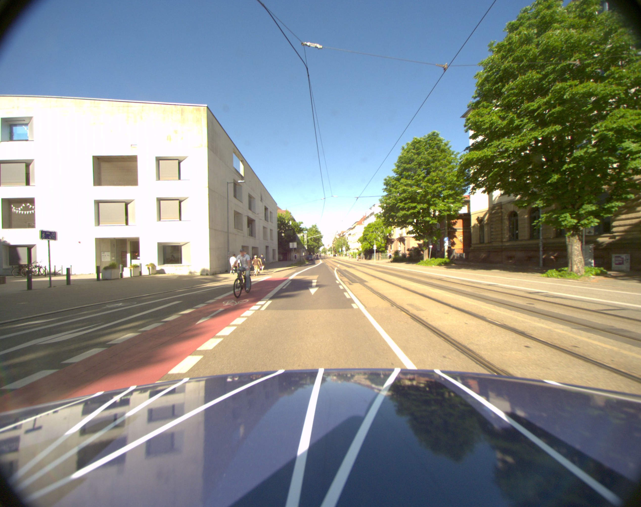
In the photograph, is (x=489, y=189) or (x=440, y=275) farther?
(x=489, y=189)

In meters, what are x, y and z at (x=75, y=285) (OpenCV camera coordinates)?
(-13.53, 1.62, 12.36)

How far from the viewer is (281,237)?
51.7 metres

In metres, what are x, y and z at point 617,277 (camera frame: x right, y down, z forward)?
(16.06, 1.16, 12.23)

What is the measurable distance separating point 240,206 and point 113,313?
20065 mm

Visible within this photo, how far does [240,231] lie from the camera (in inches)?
992

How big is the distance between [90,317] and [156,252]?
1338cm

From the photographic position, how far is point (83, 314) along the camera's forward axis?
23.6 feet

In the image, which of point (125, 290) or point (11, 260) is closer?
point (125, 290)

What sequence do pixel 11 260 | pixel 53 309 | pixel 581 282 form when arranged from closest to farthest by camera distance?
1. pixel 53 309
2. pixel 581 282
3. pixel 11 260

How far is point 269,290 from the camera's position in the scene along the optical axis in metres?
10.9

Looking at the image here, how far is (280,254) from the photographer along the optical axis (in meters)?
52.9

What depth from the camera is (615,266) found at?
45.9 ft

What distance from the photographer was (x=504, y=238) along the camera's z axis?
915 inches

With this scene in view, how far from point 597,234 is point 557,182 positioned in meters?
9.16

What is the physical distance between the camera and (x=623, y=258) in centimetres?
1362

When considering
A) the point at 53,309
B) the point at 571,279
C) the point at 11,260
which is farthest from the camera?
the point at 11,260

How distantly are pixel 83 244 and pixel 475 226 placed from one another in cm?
4009

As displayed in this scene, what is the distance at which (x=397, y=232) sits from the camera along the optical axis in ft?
180

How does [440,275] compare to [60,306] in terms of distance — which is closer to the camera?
[60,306]

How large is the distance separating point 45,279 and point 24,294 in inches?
334

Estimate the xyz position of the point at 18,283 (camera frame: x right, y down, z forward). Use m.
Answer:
(-18.61, 1.66, 13.82)

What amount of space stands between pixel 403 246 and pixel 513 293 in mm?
43909
